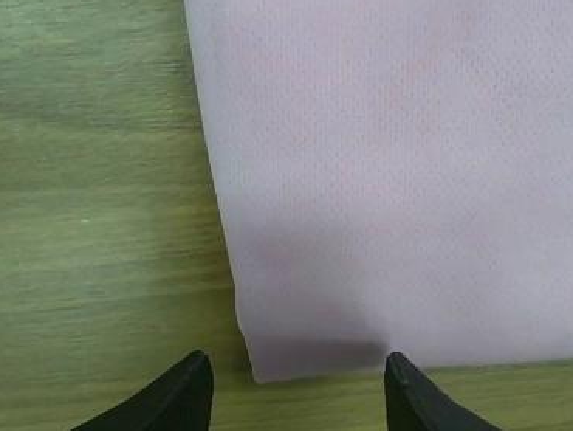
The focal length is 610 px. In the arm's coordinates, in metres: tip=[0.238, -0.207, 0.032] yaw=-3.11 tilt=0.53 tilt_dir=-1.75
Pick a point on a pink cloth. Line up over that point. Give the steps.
Pink cloth: at (507, 135)
Spot straight below the gripper: (289, 342)
Error right in the picture: about 0.055 m
Error up in the picture: about 0.053 m
Picture right, in the arm's axes = (cos(yaw), sin(yaw)) = (cos(-3.11), sin(-3.11)) = (-1.000, -0.032)
Picture up, in the arm's axes = (-sin(yaw), cos(yaw)) = (0.032, -1.000)
Move = error right * picture right + error up * picture up = 0.055 * (-1.000, -0.032) + 0.053 * (0.032, -1.000) = (-0.053, -0.055) m
Goal = tip + move = (0.238, -0.207) + (-0.053, -0.055) = (0.185, -0.262) m
Distance to move = sqrt((-0.053)^2 + (-0.055)^2) = 0.076 m
Lined up before the move (within 0.02 m)? 0.076 >= 0.02, so no
